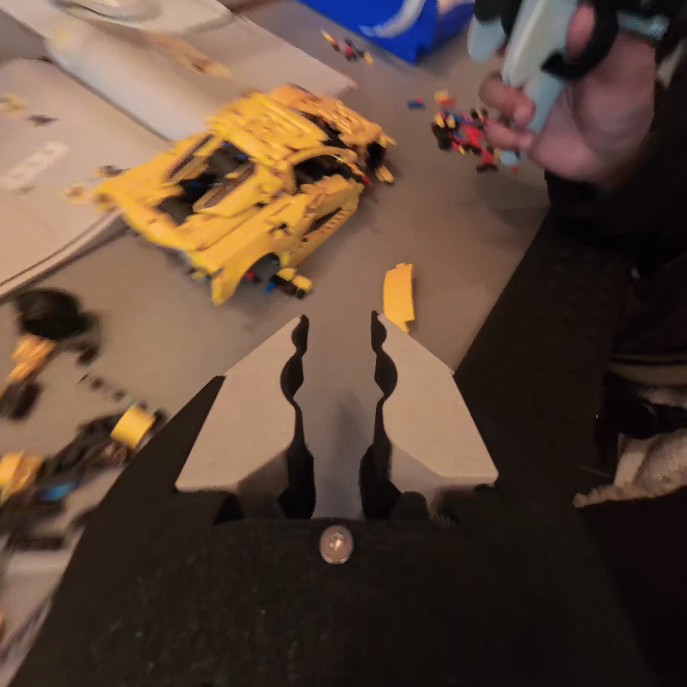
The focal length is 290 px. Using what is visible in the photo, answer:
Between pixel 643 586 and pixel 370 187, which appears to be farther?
pixel 370 187

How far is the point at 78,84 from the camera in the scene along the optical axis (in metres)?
0.271

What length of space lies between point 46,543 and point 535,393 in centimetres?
30.5

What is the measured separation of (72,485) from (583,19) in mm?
393

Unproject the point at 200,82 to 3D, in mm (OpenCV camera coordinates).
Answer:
(-144, -264, 291)

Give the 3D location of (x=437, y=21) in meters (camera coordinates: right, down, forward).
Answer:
(0.123, -0.422, 0.378)

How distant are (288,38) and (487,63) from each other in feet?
1.054

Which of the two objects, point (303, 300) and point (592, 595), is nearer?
point (592, 595)

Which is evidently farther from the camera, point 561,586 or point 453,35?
point 453,35

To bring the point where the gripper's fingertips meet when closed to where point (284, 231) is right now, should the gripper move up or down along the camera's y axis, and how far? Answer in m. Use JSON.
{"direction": "up", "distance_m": 0.067}

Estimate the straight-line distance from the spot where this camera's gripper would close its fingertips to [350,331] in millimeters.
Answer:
79

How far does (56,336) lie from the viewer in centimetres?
18.4

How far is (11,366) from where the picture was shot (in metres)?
0.179

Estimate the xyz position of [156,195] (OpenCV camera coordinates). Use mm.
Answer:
(-123, -97, 190)

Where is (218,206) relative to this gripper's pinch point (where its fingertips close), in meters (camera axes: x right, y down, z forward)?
(-0.081, -0.074, 0.034)

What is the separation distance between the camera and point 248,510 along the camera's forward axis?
2.59 inches

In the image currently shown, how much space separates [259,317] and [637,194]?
35.1 cm

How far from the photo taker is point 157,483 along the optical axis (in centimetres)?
6.3

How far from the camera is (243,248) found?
18.9cm

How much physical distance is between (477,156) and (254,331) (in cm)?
35.5

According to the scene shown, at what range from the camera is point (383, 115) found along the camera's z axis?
0.363m

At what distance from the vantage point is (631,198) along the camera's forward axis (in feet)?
0.862

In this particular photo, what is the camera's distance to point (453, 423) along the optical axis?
0.078m

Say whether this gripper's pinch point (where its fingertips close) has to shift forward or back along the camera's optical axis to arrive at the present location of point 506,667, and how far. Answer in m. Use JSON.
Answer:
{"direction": "back", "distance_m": 0.115}

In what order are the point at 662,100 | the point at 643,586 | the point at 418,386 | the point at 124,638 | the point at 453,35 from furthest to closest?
the point at 453,35 > the point at 662,100 > the point at 643,586 > the point at 418,386 > the point at 124,638

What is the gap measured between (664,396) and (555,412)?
0.134 meters

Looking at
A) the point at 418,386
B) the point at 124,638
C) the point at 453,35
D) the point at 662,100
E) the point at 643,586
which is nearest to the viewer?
the point at 124,638
